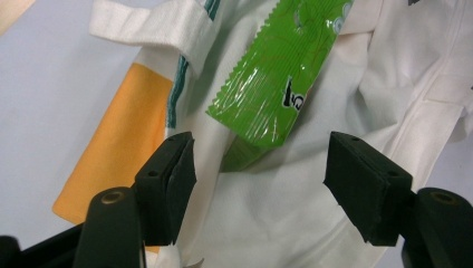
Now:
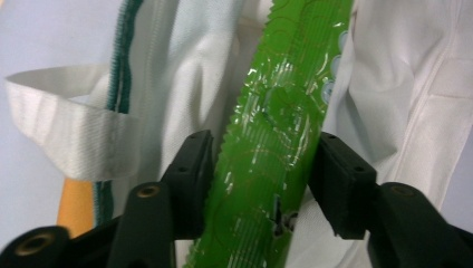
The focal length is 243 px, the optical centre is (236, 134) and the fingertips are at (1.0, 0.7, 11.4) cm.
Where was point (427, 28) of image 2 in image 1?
[428, 51]
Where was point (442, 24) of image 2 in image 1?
[439, 49]
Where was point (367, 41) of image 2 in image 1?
[379, 51]
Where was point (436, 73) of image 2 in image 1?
[431, 84]
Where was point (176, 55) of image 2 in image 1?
[241, 9]
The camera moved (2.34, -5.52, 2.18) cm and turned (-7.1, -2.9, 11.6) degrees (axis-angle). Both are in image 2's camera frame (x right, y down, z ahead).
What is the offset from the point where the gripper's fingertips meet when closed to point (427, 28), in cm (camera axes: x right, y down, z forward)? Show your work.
In image 1: (428, 51)
Lens distortion: small
Without the rotation = (428, 51) rotated by (7.1, 2.9, -11.6) degrees = (436, -32)
Disparity in y = -32 - 28 = -60 px
Pixels from centre = -32 - 134 = -166 px
Depth = (focal length * move down - pixels from centre * move ahead) / disparity = (243 * (-5.52) - (-166) * 2.18) / (-60) = (-1341.36 - (-361.88)) / (-60) = -979.48 / (-60) = 16.3 cm
Right of the camera: about 13.0 cm
Down from the camera: about -7.2 cm
From the fingertips = (right, down, depth) - fingertips = (13.0, -7.2, 16.3) - (1.0, 0.7, 11.4) = (12.0, -7.9, 4.9) cm
Between the fingers? no
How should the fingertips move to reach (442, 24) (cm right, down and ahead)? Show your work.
In image 1: (439, 49)
Lens distortion: small
Without the rotation = (439, 49) rotated by (7.1, 2.9, -11.6) degrees = (448, -37)
Disparity in y = -37 - 24 = -61 px
Pixels from centre = -37 - 134 = -171 px
Depth = (focal length * move down - pixels from centre * move ahead) / disparity = (243 * (-5.52) - (-171) * 2.18) / (-61) = (-1341.36 - (-372.78)) / (-61) = -968.58 / (-61) = 15.9 cm
Right of the camera: about 13.6 cm
Down from the camera: about -7.3 cm
From the fingertips = (right, down, depth) - fingertips = (13.6, -7.3, 15.9) - (1.0, 0.7, 11.4) = (12.6, -8.0, 4.5) cm
Between the fingers? no
